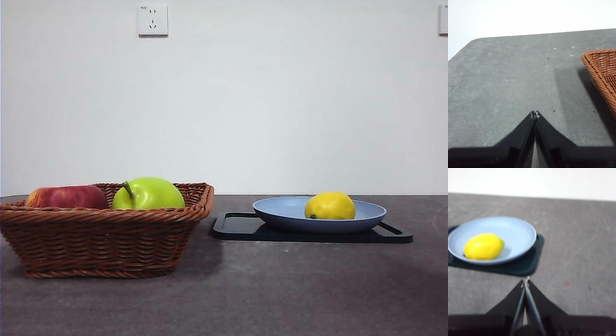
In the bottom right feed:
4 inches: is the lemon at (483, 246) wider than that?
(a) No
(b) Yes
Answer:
a
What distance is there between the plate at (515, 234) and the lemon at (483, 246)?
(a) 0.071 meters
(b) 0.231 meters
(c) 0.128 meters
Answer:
c
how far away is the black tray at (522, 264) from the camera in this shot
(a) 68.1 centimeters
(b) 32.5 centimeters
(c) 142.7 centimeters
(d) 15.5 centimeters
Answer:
b
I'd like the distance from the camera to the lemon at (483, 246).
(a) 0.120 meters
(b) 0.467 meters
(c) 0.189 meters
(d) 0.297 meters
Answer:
d
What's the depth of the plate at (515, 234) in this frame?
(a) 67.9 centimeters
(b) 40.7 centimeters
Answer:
b
